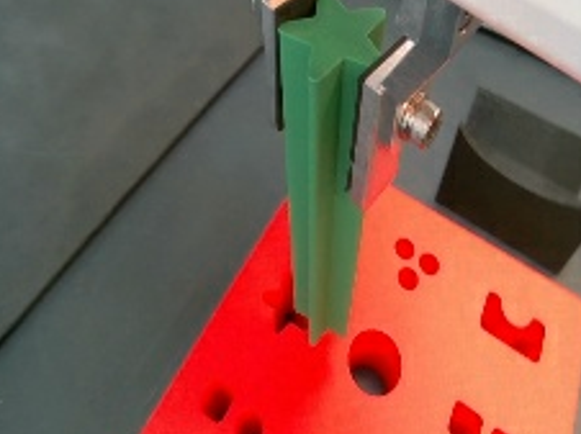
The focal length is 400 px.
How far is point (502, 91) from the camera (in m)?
0.46
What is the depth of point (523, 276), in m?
0.30
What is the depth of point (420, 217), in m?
0.32
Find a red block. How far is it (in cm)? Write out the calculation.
Pixel: (456, 432)
Endpoints: (183, 369), (579, 369)
Size in the image = 579 - 183 = 396 px
Actual size ≈ 26.1 cm
Depth = focal length × actual size / size in the image = 400 × 26.1 / 396 = 26.4 cm
